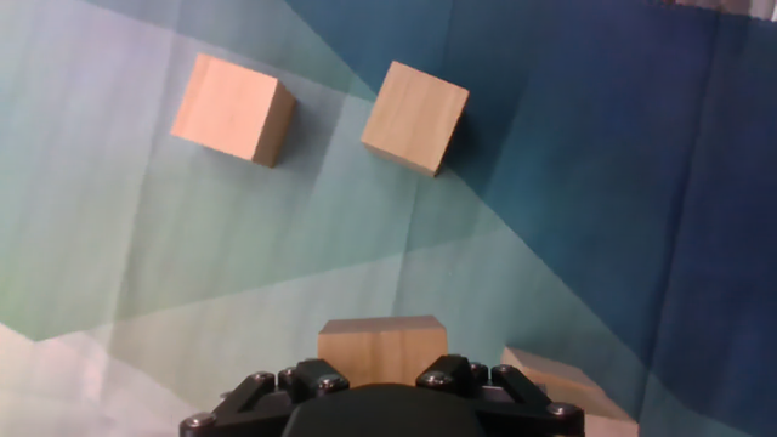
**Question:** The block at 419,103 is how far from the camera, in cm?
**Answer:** 37.7

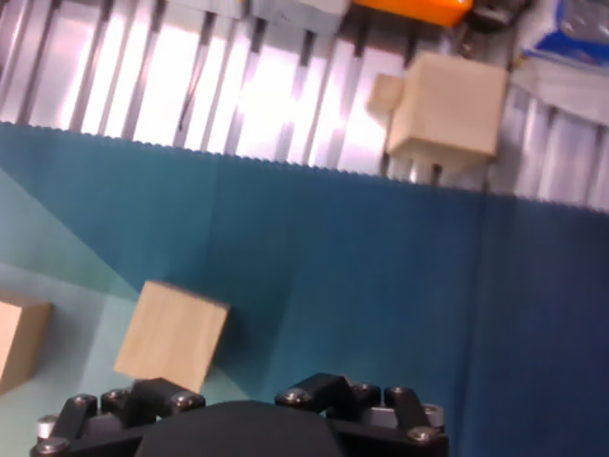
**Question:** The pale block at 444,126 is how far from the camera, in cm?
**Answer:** 38.6

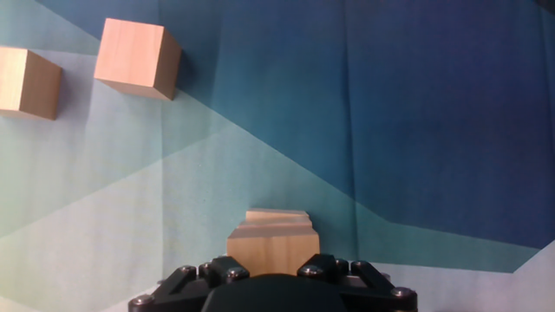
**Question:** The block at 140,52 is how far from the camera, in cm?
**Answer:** 37.5

